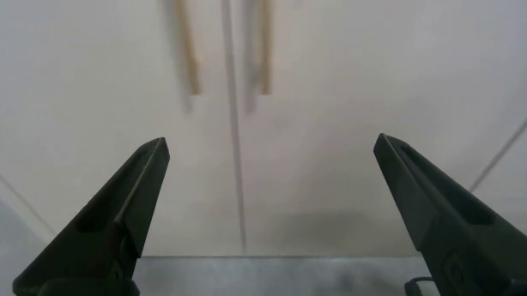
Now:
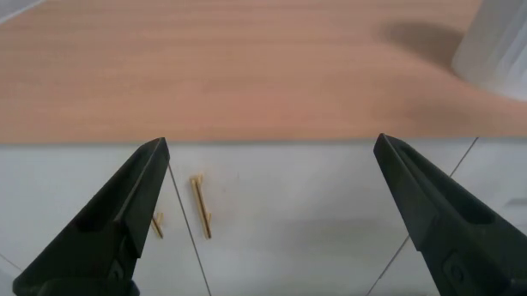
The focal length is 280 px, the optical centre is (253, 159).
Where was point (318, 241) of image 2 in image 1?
[406, 120]
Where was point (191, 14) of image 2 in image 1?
out of view
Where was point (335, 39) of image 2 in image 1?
out of view
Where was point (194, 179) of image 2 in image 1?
out of view
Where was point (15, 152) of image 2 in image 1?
out of view
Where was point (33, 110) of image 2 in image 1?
out of view
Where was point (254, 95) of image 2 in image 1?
out of view
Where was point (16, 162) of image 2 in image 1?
out of view
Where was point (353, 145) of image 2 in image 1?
out of view
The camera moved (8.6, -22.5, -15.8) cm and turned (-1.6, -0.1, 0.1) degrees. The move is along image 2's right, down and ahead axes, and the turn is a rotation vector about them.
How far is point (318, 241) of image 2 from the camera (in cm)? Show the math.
Match in image 1: (406, 120)
Lens distortion: small
With the camera's turn undone = (406, 120) rotated by (1.6, 0.1, -0.1) degrees = (407, 112)
Disparity in y = 112 − 241 = -129 px
Pixels from centre = 112 − 159 = -47 px
Depth = (focal length × move down − pixels from centre × move ahead) ÷ disparity = (280 × (-22.5) − (-47) × (-15.8)) ÷ (-129) = (-6300 − 742.6) ÷ (-129) = -7042.6 ÷ (-129) = 54.6 cm
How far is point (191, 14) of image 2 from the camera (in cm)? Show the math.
Match in image 1: out of view, so can't triangulate
Estimated depth ≈ 63.3 cm
